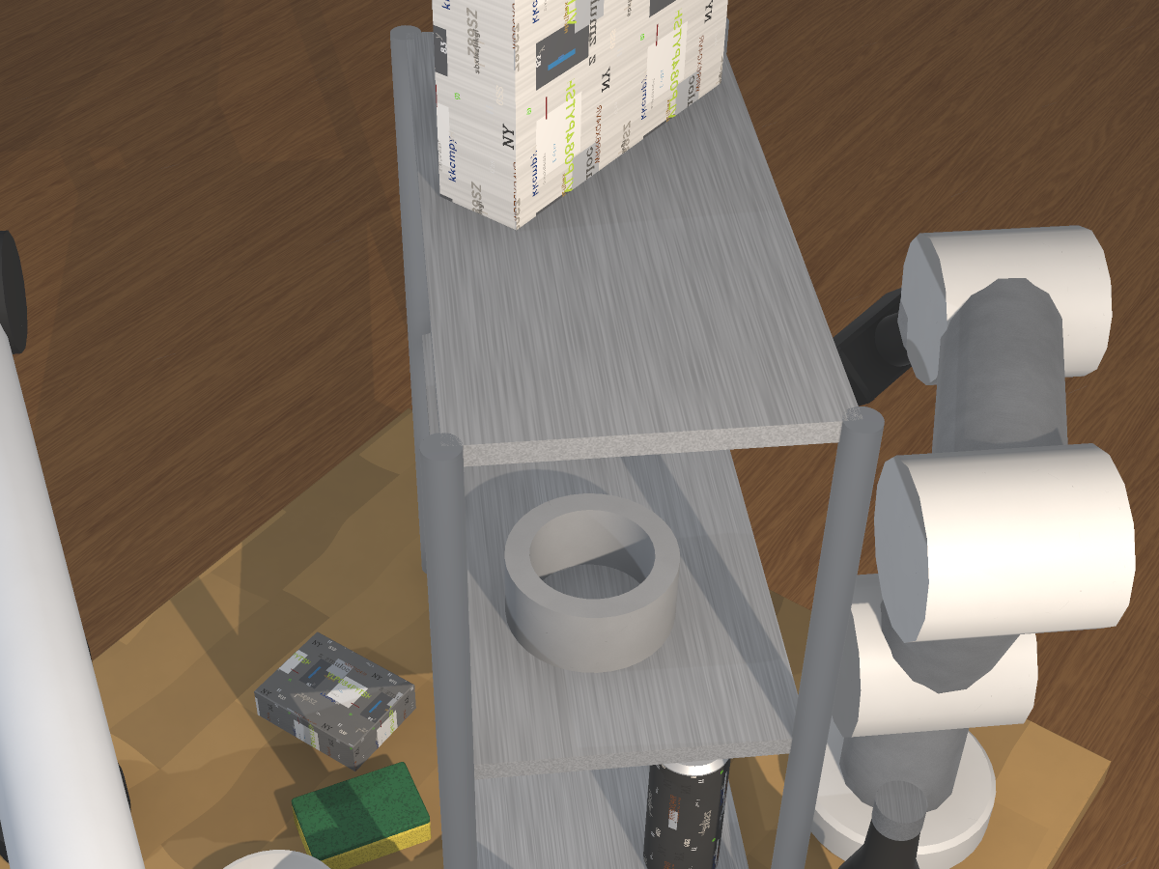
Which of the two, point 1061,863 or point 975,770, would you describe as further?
point 1061,863

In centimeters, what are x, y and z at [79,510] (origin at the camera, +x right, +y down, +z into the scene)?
(-70.5, 10.7, 240.0)

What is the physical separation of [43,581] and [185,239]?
2123 mm

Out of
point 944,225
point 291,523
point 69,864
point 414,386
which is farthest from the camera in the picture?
point 944,225

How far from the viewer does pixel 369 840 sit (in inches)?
47.16

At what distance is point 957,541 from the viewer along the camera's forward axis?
3.079ft

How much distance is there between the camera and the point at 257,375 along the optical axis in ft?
8.643

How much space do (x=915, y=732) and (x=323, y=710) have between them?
0.440m

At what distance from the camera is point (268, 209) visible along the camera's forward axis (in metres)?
2.982

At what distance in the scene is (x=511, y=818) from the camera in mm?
1229

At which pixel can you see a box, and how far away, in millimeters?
[335, 700], 1289 millimeters

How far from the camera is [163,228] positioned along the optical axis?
9.615ft

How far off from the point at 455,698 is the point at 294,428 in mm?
1678

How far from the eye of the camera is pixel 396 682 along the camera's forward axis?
4.276 feet

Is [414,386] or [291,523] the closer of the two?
[414,386]

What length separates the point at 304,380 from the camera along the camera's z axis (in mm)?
2626

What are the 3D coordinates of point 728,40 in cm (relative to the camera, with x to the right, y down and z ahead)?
(30.5, -80.7, 348.0)

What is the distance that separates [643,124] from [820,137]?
88.93 inches
